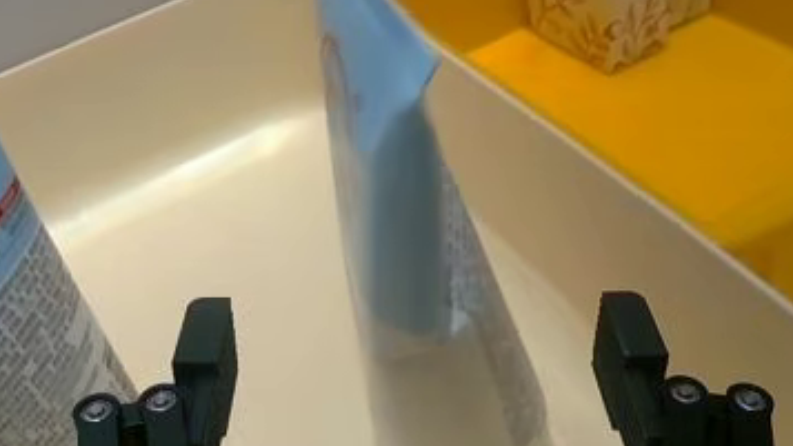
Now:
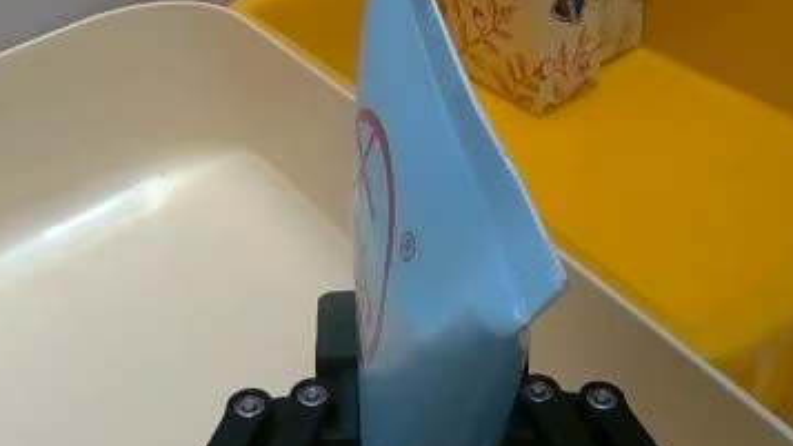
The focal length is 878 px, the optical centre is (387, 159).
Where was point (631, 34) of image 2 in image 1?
[700, 0]
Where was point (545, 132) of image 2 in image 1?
[612, 87]
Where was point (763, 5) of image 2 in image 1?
out of view
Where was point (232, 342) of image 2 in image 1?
[329, 260]
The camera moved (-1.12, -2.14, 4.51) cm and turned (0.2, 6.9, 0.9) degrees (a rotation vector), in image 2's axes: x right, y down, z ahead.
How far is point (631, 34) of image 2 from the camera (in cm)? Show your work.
Match in image 1: (700, 0)
Lens distortion: small
Corrected for the turn = (700, 0) rotated by (-0.2, -6.9, -0.9) degrees = (583, 5)
Shift in x = 583 - 631 = -48 px
Pixels from centre = 583 - 387 = 196 px
Depth = (focal length · move right - pixels from centre · move ahead) / shift = (878 · (-1.12) - 196 · 4.51) / (-48) = (-983.36 - 883.96) / (-48) = -1867.32 / (-48) = 38.9 cm
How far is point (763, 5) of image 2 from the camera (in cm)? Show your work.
Match in image 1: out of view, so can't triangulate
Estimated depth ≈ 33.7 cm
